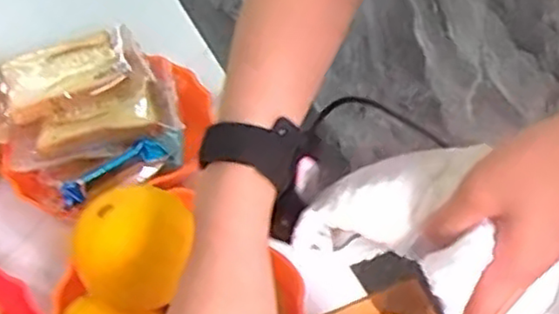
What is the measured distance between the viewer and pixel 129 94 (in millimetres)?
668

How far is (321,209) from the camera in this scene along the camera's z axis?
396 mm

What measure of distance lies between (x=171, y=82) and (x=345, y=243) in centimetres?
35.2

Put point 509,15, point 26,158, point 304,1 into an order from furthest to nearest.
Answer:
point 509,15 → point 26,158 → point 304,1

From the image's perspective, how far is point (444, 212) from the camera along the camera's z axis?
1.208ft

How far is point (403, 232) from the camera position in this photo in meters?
0.394

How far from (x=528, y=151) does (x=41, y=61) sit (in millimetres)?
517

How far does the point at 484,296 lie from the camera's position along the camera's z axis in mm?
365

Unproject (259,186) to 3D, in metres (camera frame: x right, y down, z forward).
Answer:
(-0.011, 0.017, 0.381)

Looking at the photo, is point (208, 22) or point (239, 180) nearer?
point (239, 180)

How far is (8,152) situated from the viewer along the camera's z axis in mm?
650

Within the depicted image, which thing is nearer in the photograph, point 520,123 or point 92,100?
point 92,100

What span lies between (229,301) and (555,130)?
18.6cm

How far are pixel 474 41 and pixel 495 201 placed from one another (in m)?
1.226

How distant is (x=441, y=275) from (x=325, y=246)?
0.296ft

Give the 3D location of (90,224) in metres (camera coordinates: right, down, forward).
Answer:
(-0.135, 0.049, 0.481)

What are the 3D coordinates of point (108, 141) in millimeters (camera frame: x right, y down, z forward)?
(-162, -15, 643)

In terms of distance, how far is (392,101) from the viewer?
145.5 centimetres

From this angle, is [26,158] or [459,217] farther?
[26,158]

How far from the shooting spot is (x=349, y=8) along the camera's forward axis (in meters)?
0.407

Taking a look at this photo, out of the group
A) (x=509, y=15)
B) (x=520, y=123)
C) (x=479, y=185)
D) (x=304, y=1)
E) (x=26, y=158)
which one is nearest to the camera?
(x=479, y=185)

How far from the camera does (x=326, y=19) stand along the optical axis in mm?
399

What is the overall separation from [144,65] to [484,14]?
107.1cm
